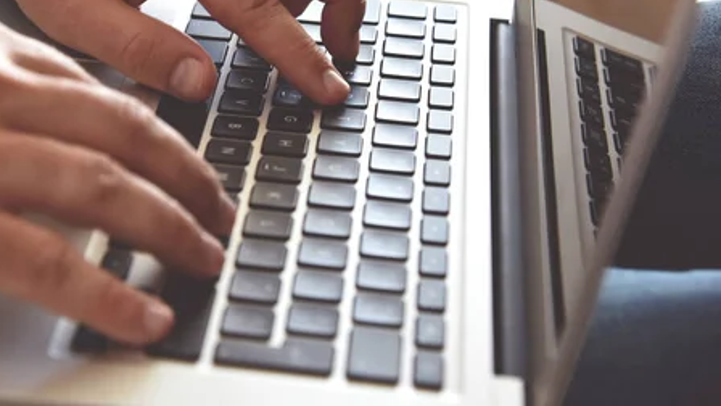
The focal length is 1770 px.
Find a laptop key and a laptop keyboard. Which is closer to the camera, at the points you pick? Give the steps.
Laptop key: pixel (279, 356), depth ~ 55.0 cm
Laptop keyboard: pixel (327, 207), depth ~ 60.6 cm
Depths: 55.0 < 60.6
Closer to the camera: laptop key
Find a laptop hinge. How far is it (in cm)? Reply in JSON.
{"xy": [506, 207], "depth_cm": 61.2}
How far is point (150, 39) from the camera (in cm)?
65.1
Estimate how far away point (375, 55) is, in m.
0.687
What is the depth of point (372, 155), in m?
0.631
